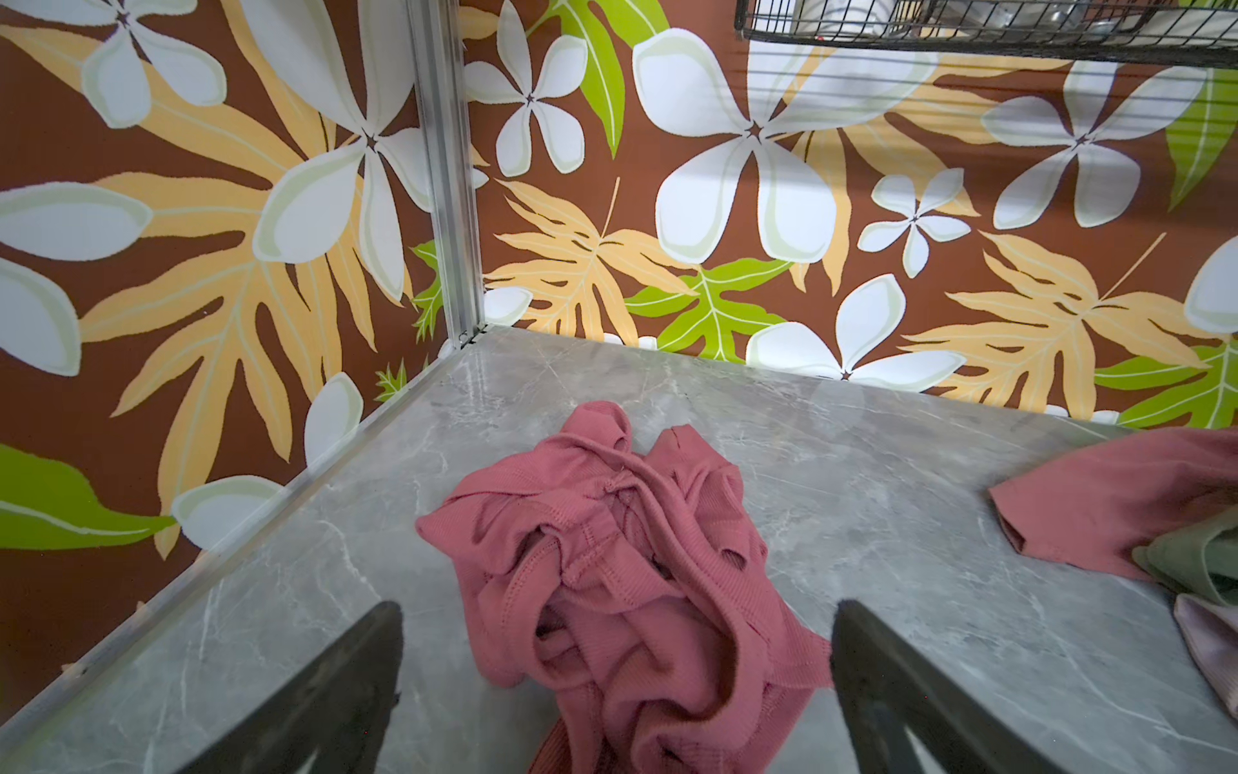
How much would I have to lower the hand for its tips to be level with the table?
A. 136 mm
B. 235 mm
A

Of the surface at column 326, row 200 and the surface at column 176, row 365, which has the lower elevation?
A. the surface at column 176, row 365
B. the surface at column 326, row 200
A

